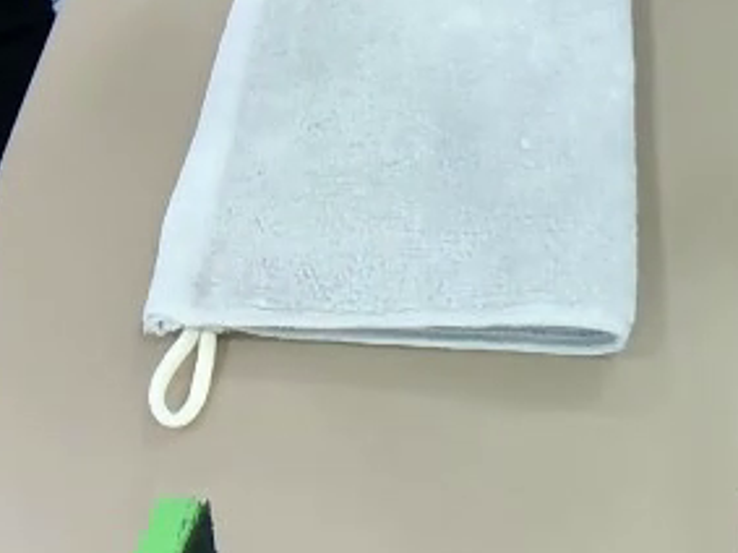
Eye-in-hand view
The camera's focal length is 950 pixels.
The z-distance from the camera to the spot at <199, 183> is 37 centimeters.
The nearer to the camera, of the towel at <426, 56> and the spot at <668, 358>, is the spot at <668, 358>.
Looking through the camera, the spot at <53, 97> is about 41 centimeters away.
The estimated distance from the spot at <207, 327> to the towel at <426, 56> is 14 centimeters.
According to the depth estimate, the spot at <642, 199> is 35 centimeters from the camera.
